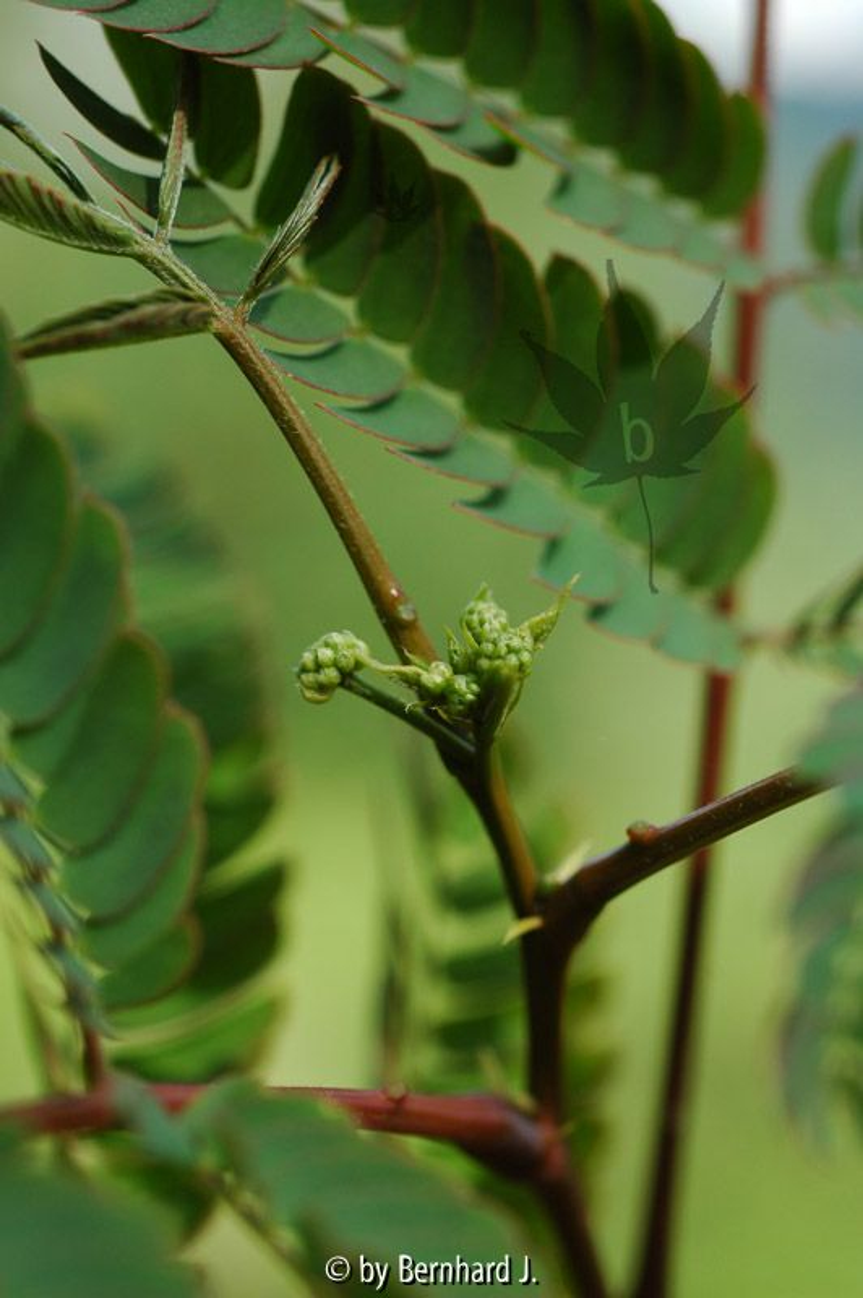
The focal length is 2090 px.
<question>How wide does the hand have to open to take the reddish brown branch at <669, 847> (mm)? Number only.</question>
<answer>3</answer>
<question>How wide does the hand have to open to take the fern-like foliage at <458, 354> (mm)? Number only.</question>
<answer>22</answer>
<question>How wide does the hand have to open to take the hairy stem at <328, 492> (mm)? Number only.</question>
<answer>2</answer>
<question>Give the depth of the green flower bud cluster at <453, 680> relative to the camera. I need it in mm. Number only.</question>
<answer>165</answer>
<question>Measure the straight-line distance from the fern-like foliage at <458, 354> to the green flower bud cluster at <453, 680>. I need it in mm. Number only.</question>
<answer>41</answer>
